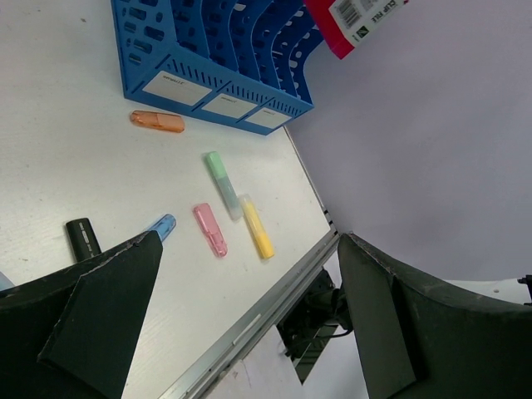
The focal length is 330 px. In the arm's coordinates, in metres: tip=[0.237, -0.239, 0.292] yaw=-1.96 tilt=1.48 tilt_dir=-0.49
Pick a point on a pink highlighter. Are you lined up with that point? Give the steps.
Pink highlighter: at (204, 214)
Where the gripper would land if lowered vertically: (43, 320)
Gap right in the picture ≈ 0.159 m
Gap up in the picture ≈ 0.176 m
Picture right, in the arm's axes = (cos(yaw), sin(yaw)) = (cos(-1.96), sin(-1.96)) = (-0.379, -0.925)
Picture up, in the arm's axes = (-sin(yaw), cos(yaw)) = (0.925, -0.379)
Move = gap right × picture right + gap up × picture up = 0.159 × (-0.379, -0.925) + 0.176 × (0.925, -0.379) = (0.103, -0.214) m
Goal = tip + move = (0.237, -0.239) + (0.103, -0.214) = (0.340, -0.453) m
Length of the move = √(0.103² + (-0.214)²) = 0.237 m
Lined up (within 0.02 m)? 0.237 ≥ 0.02, so no
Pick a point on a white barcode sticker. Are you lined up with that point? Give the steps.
White barcode sticker: at (169, 86)
Where the gripper would land if lowered vertically: (43, 320)
Gap right in the picture ≈ 0.037 m
Gap up in the picture ≈ 0.309 m
Picture right, in the arm's axes = (cos(yaw), sin(yaw)) = (cos(-1.96), sin(-1.96)) = (-0.379, -0.925)
Picture up, in the arm's axes = (-sin(yaw), cos(yaw)) = (0.925, -0.379)
Move = gap right × picture right + gap up × picture up = 0.037 × (-0.379, -0.925) + 0.309 × (0.925, -0.379) = (0.272, -0.151) m
Goal = tip + move = (0.237, -0.239) + (0.272, -0.151) = (0.509, -0.390) m
Length of the move = √(0.272² + (-0.151)²) = 0.311 m
Lined up (within 0.02 m)? 0.311 ≥ 0.02, so no
